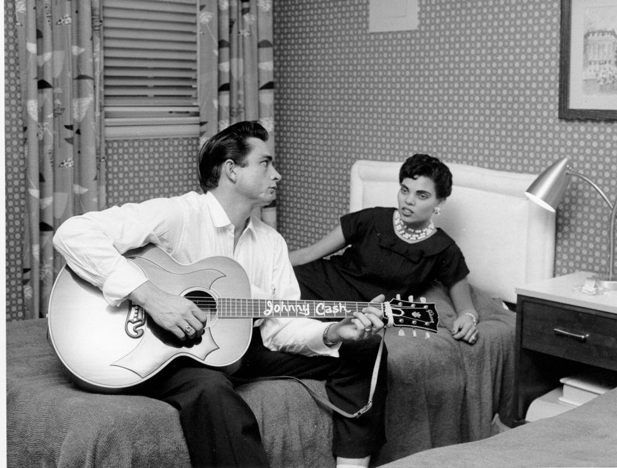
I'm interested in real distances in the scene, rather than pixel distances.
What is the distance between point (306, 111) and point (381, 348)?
1803 millimetres

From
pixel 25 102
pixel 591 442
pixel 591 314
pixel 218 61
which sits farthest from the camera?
pixel 218 61

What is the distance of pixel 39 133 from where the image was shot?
3.07 m

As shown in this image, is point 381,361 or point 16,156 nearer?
point 381,361

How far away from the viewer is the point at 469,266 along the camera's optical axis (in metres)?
2.87

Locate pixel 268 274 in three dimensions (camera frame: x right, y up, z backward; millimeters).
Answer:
(-109, -112, -2206)

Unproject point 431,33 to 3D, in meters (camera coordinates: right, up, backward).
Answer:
(0.47, 0.76, -3.06)

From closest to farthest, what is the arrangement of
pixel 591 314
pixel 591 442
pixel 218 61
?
pixel 591 442, pixel 591 314, pixel 218 61

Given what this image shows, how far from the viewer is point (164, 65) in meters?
3.46

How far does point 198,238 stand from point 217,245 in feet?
0.19

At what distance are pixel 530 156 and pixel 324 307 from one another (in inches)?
47.8

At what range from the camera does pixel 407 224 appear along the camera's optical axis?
2.68 metres

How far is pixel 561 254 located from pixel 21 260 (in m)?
2.00

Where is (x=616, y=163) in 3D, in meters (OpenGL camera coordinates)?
(0.97, 0.22, -2.53)

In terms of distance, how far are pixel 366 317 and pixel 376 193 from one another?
4.52 ft

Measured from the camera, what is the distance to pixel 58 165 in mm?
3111

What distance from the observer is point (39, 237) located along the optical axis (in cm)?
310

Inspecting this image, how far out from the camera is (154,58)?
135 inches

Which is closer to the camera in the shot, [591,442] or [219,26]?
[591,442]

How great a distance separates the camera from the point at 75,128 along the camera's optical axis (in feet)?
10.4

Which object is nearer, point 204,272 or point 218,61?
point 204,272

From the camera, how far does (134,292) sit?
1.83 meters

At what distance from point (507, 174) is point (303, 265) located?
775mm
